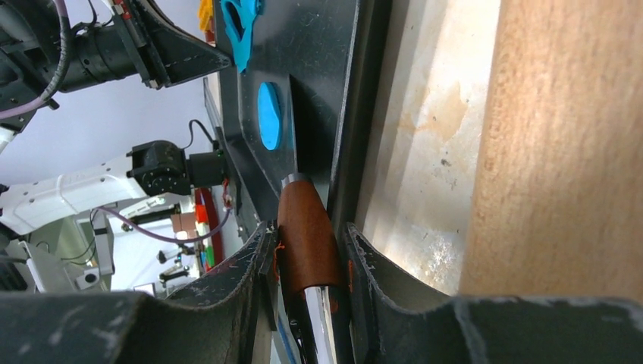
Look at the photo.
> is the point at (337, 265) closer than 26 centimetres to the camera
Yes.
> Give the depth of the point at (202, 46) relative to the camera. A rough figure will do.
Approximately 40 centimetres.
> How far are the point at (381, 260) and the point at (202, 46) from each other? A rough figure will do.
Approximately 39 centimetres.
> What distance is the point at (454, 265) from the camera at? A rough figure will do.
Approximately 13 centimetres.
> How far would I have to move to get from the point at (454, 265) to the point at (337, 265) in a straight line? A rough figure will do.
Approximately 5 centimetres.
> What's the spatial distance between the point at (556, 276) and the point at (170, 128)? A rough figure will do.
Approximately 91 centimetres.
